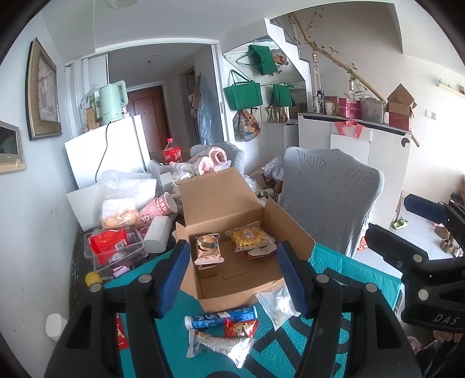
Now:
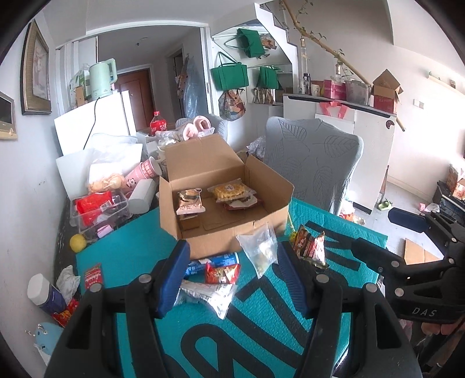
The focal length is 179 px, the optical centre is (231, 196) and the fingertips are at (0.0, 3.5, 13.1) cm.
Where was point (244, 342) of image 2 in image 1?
out of view
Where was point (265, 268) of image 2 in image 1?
[282, 321]
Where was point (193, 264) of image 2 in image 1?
[213, 318]
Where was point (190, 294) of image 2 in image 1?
[211, 349]
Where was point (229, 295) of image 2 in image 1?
[246, 348]
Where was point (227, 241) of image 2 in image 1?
[247, 298]
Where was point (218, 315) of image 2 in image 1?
[236, 365]
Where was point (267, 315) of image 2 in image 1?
[281, 363]
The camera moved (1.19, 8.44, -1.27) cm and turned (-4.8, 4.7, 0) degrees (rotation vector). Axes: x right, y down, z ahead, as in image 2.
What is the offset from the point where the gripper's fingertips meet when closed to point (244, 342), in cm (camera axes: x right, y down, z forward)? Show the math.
Match in image 1: out of view, so can't triangulate
Estimated depth ≈ 21.0 cm
Right of the camera ≈ 2.1 cm
Down from the camera ≈ 22.8 cm
Offset = (right, down, depth) - fingertips = (2.1, 22.8, 21.0) - (0.0, 3.5, 13.1) = (2.1, 19.3, 7.9) cm
Between the fingers? no
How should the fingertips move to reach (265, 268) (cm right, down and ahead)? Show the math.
Match in image 1: (282, 321)
Lens distortion: too large to triangulate
Estimated depth ≈ 31.6 cm
Right of the camera ≈ 6.3 cm
Down from the camera ≈ 13.6 cm
Offset = (right, down, depth) - fingertips = (6.3, 13.6, 31.6) - (0.0, 3.5, 13.1) = (6.3, 10.1, 18.5) cm
Between the fingers? no
